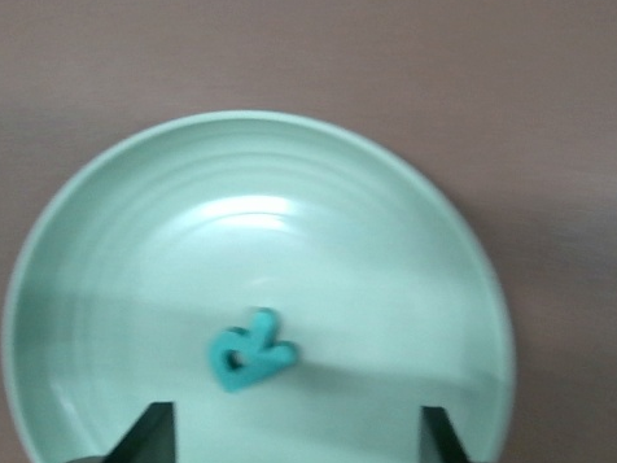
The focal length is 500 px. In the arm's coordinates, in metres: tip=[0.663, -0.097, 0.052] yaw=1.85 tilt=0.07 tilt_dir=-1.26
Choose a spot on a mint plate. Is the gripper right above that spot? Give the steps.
Mint plate: at (105, 218)
Spot straight below the gripper: (313, 383)
Offset right in the picture ≈ -0.082 m
Offset up in the picture ≈ 0.072 m
Picture right, in the arm's axes = (cos(yaw), sin(yaw)) = (cos(1.85), sin(1.85)) = (-0.276, 0.961)
Picture up, in the arm's axes = (-sin(yaw), cos(yaw)) = (-0.961, -0.276)
Move = offset right * picture right + offset up * picture up = -0.082 * (-0.276, 0.961) + 0.072 * (-0.961, -0.276) = (-0.047, -0.099) m
New position = tip + move = (0.663, -0.097) + (-0.047, -0.099) = (0.616, -0.196) m
Distance to move = sqrt((-0.047)^2 + (-0.099)^2) = 0.110 m
Lined up (within 0.02 m)? 0.110 >= 0.02, so no
